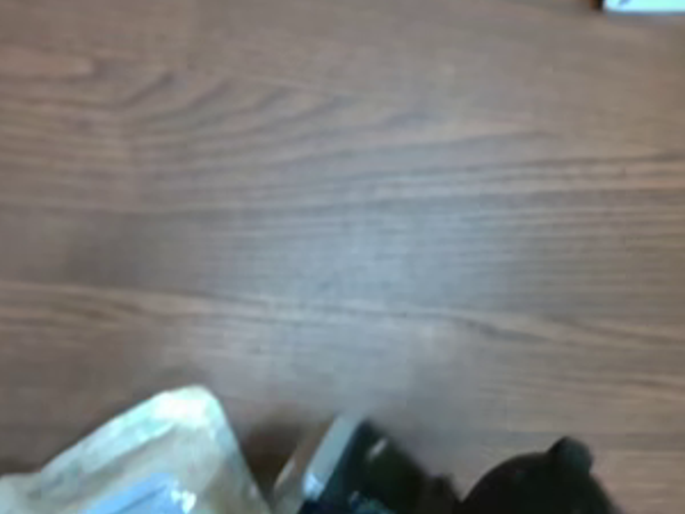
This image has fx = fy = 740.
Please give distance of the point at (87, 225) from the point at (425, 163). Give it in mm. Number only.
192
What depth does the camera see the point at (425, 163) at in mm? Number only.
460
distance camera the point at (179, 5)
Give it in mm. Number only.
450
